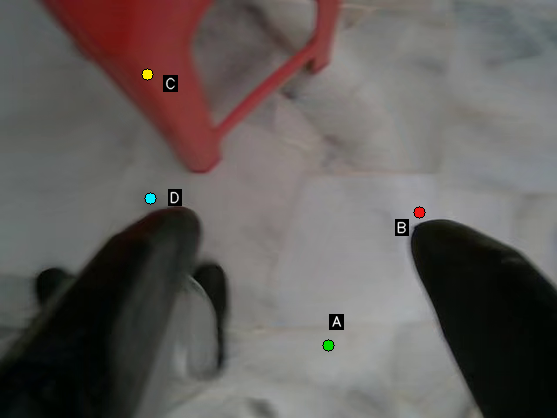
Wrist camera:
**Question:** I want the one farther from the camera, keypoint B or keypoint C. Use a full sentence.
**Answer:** Of the pair keypoint B and keypoint C, the one farther out is keypoint B.

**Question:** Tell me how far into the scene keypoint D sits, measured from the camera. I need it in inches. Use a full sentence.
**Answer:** Along the camera's viewing axis, keypoint D is 25.7 inches out.

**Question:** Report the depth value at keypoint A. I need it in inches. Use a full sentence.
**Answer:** The image puts keypoint A at a depth of 27.1 inches.

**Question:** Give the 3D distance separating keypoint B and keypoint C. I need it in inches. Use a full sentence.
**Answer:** From keypoint B to keypoint C it is 23.5 inches.

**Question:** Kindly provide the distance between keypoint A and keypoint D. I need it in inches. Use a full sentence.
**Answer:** The real-world distance between keypoint A and keypoint D is approximately 17.5 inches.

